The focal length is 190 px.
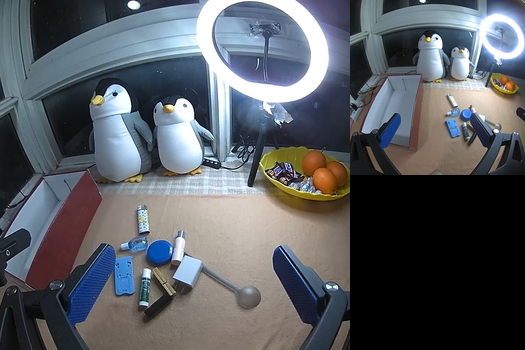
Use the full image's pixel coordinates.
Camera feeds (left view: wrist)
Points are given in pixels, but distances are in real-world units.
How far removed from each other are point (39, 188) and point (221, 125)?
557 millimetres

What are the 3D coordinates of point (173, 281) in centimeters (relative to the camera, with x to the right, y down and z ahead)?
(-0.5, 18.2, 28.5)

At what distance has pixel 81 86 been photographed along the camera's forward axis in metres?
0.53

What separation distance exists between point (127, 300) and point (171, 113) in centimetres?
41.2

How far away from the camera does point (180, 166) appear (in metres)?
0.50

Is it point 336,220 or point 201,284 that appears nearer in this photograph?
point 201,284

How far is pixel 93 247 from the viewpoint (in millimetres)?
367

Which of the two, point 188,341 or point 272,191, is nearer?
point 188,341

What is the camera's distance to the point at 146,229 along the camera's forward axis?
14.88 inches

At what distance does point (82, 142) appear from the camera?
0.68 meters

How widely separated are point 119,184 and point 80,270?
47.8cm

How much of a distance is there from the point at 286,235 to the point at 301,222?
57 mm

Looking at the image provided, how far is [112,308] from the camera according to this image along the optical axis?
0.25 meters

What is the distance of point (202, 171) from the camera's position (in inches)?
20.86

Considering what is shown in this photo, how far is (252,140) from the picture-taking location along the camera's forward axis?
1.544ft

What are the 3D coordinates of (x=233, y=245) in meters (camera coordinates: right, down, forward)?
(0.109, 0.133, 0.323)

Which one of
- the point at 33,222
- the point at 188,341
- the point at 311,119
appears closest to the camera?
the point at 188,341
